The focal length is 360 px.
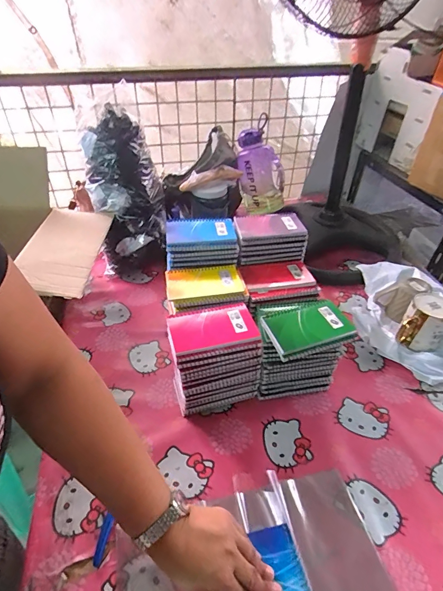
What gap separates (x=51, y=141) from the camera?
0.969 m

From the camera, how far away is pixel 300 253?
70.9 cm

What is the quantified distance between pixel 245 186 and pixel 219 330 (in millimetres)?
664

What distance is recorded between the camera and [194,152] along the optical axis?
107.1cm

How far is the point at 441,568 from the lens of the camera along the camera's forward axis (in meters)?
0.445

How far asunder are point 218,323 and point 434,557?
0.423m

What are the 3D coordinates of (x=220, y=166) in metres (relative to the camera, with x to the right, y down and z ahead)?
(-0.002, -0.345, 0.962)

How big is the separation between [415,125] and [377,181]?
26.6 cm

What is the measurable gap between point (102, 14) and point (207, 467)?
51.86 inches

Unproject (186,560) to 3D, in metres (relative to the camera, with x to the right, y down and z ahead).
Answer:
(-0.035, 0.265, 0.353)

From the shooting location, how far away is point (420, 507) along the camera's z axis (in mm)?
500

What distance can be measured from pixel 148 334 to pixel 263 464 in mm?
349

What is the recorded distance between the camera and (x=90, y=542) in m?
0.466

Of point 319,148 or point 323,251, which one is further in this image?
point 319,148

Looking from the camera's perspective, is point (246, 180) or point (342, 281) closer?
point (342, 281)

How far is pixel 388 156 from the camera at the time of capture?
108.7 cm

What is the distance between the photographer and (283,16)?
1.456 m

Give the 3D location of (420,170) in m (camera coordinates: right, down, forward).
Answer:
(0.518, -0.324, 0.927)

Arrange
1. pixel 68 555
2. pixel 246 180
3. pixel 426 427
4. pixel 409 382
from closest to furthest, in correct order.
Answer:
pixel 68 555
pixel 426 427
pixel 409 382
pixel 246 180

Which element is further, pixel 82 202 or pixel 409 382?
pixel 82 202

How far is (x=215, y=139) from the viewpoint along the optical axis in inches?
37.77

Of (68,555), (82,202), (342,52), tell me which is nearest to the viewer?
(68,555)
